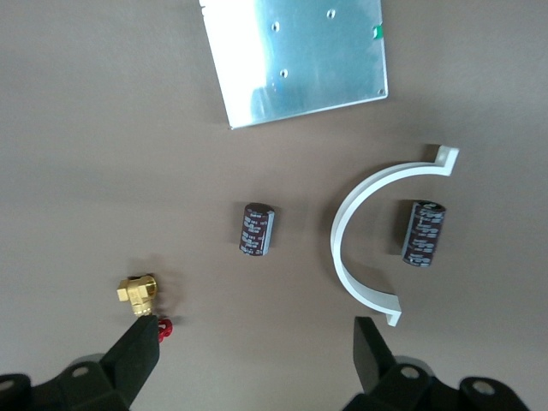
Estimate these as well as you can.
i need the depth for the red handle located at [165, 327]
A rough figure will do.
38 cm
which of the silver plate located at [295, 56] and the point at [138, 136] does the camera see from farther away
the point at [138, 136]
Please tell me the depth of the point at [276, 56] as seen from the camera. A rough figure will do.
25 cm
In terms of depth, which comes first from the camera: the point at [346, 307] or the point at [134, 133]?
the point at [134, 133]
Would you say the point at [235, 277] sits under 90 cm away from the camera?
yes
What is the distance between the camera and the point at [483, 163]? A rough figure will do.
32 cm
